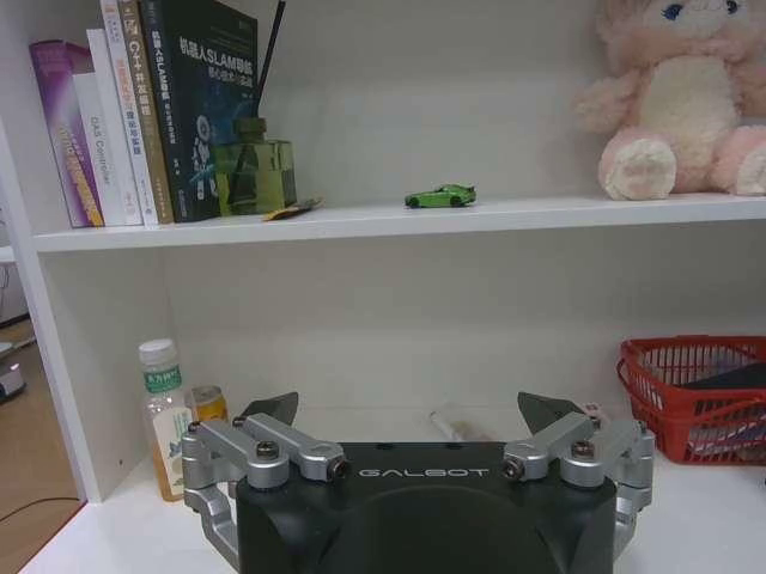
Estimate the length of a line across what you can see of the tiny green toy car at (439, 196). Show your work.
Actual span ≈ 7.8 cm
Edges: (406, 198), (475, 194)
Apparent span = √((475 − 406)² + (198 − 194)²) = 69 px
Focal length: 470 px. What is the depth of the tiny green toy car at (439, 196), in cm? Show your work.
Depth = focal length × actual span / apparent span = 470 × 7.8 / 69 = 53.1 cm
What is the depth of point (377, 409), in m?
0.792
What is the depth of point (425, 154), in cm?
68.1
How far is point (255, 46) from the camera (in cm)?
65.1
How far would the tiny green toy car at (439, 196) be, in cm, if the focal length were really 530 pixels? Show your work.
Depth = focal length × actual span / apparent span = 530 × 7.8 / 69 = 59.9 cm
